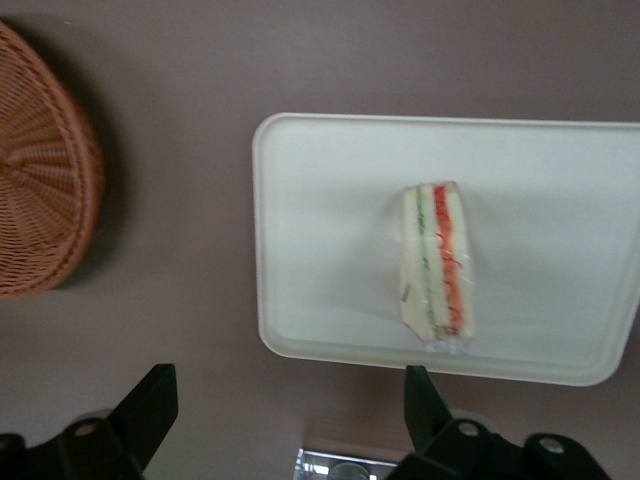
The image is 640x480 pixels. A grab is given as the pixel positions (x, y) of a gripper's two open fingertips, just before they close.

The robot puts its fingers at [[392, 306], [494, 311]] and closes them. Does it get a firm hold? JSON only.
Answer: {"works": true}

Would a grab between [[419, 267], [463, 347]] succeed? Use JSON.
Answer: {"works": false, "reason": "slips"}

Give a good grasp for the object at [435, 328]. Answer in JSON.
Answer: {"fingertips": [[390, 292], [496, 299]]}

